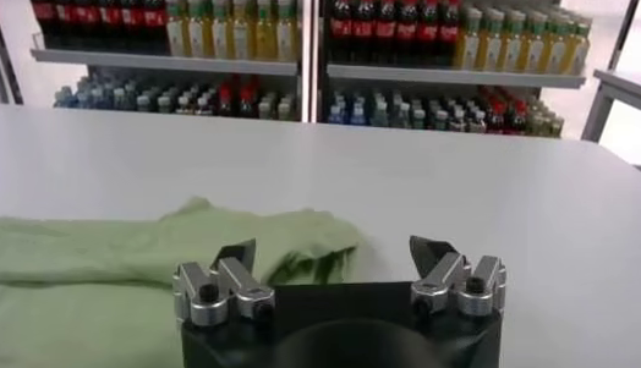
Which one is closer up, the surface at (201, 23) or the cloth located at (131, 263)?

the cloth located at (131, 263)

how far is it the cloth located at (131, 263) to the surface at (253, 136)
[metres]

0.285 m

What's the distance to the surface at (25, 297) from the camera position? [metres]

0.290 m

Of the surface at (253, 136) and the surface at (618, 91), which one is farther from the camera?

the surface at (618, 91)

Tell me how far into the scene the surface at (197, 164) sits, measured from the camera. [metres]

0.486 m

Identify the one closer to the camera: the surface at (511, 15) or the surface at (578, 240).

the surface at (578, 240)

